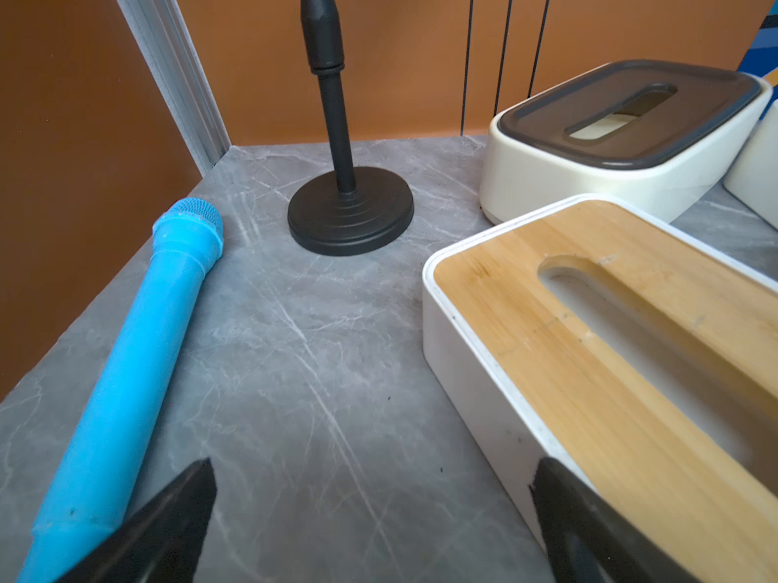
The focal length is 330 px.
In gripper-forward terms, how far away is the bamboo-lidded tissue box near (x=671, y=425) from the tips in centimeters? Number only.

1.8

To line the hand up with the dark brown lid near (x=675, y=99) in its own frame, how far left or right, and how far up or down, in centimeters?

22.8 to the right and 9.4 up

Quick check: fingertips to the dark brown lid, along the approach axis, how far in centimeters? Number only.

22.4

